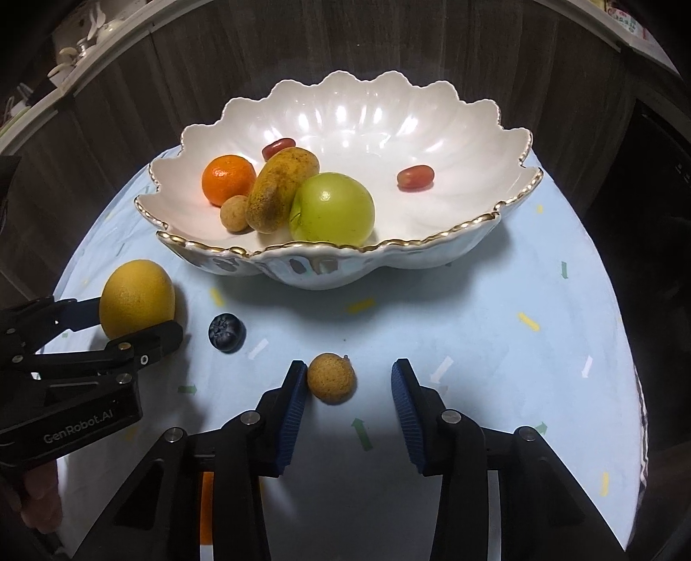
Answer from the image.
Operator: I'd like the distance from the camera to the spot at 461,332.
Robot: 13.1 cm
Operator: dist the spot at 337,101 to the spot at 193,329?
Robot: 26.4 cm
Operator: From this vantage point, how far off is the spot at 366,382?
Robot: 12.3 cm
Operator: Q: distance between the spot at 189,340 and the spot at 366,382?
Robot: 10.9 cm
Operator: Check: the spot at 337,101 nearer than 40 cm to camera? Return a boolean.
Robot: true
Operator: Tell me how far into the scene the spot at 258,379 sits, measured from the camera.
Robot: 12.8 cm
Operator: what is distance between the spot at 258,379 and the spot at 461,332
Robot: 10.9 cm
